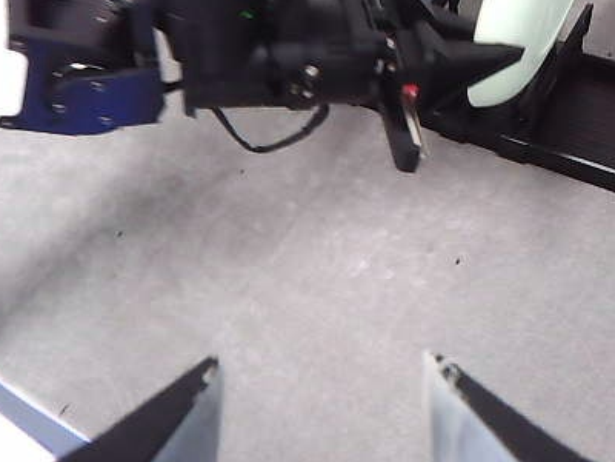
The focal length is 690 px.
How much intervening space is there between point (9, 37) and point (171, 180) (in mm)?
315

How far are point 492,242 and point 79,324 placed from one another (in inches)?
13.72

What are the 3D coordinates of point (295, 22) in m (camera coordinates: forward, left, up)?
(0.369, 0.006, 0.110)

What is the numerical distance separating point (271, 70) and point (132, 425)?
1.008 feet

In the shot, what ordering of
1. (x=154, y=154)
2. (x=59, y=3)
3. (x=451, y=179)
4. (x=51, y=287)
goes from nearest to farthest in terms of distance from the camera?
(x=59, y=3), (x=451, y=179), (x=51, y=287), (x=154, y=154)

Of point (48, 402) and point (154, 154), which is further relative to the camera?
point (154, 154)

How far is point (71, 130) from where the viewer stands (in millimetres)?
382

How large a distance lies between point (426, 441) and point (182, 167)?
33.6cm

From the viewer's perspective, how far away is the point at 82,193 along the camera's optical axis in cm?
66.5

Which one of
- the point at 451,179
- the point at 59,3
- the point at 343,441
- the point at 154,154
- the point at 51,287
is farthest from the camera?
the point at 154,154

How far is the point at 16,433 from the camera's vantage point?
1.816 feet

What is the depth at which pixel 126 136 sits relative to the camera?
2.260 ft

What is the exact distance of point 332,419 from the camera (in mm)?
500

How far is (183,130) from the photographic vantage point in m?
0.676

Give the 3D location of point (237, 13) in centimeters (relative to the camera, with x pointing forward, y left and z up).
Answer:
(35.0, 3.5, 10.9)

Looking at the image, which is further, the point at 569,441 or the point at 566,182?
the point at 566,182

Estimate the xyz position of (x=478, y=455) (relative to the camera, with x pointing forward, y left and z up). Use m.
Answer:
(0.101, -0.025, -0.033)

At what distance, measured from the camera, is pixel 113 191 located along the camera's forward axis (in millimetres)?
657

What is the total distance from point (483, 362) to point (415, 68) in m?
0.223

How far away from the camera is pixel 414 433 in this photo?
48.1 centimetres

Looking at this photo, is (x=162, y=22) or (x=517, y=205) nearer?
(x=162, y=22)

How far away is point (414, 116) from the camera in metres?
0.391

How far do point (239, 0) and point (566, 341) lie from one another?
0.324m
